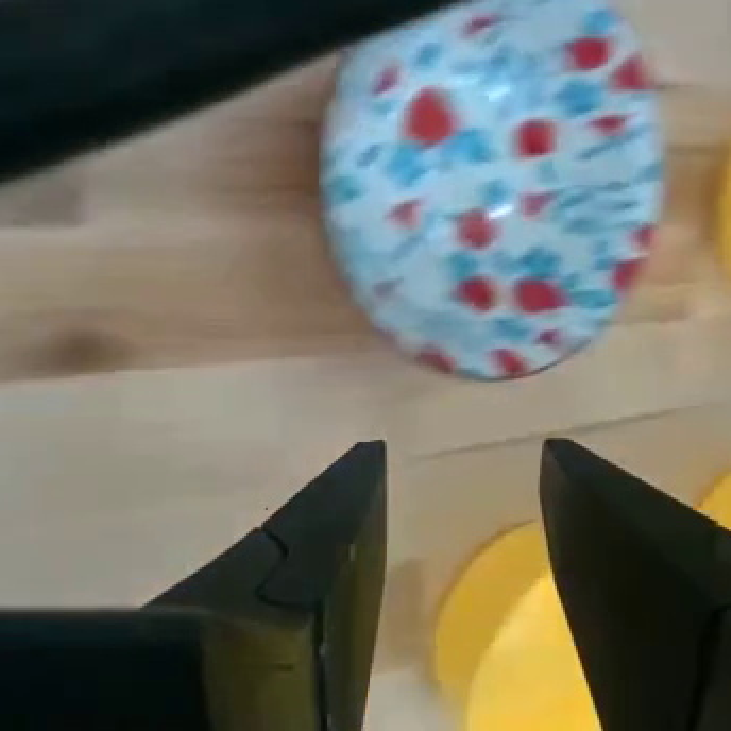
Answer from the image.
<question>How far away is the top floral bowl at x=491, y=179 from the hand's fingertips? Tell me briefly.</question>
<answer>6.4 in away.</answer>
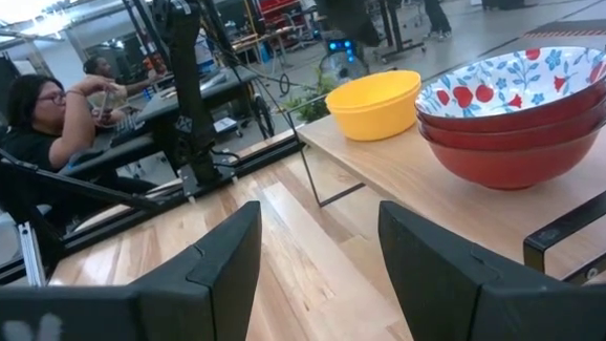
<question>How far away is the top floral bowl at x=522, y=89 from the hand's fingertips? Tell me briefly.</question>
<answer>10.1 in away.</answer>
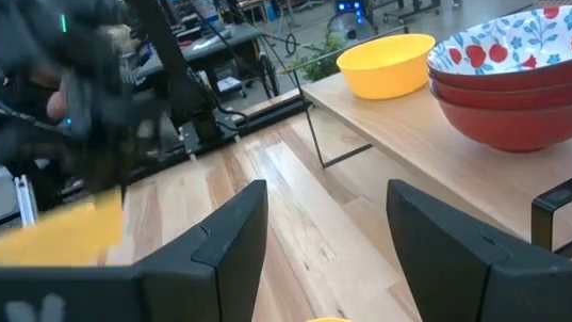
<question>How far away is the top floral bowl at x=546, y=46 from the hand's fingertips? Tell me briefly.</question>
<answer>10.1 in away.</answer>
